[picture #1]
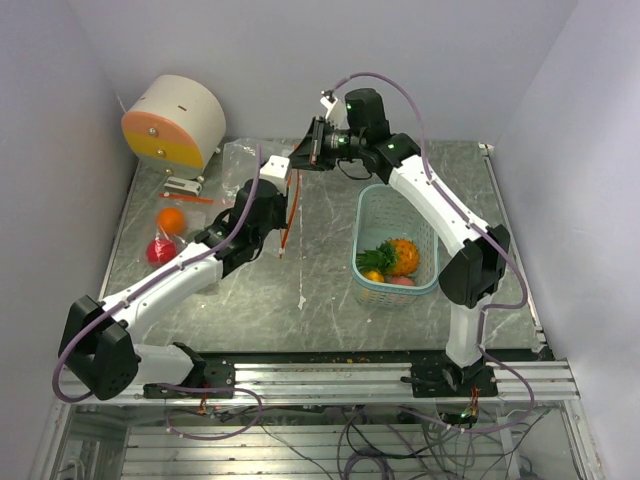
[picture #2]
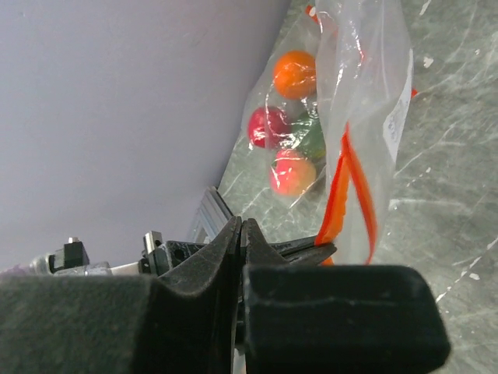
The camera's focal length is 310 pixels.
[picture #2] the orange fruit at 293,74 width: 0.07 meters
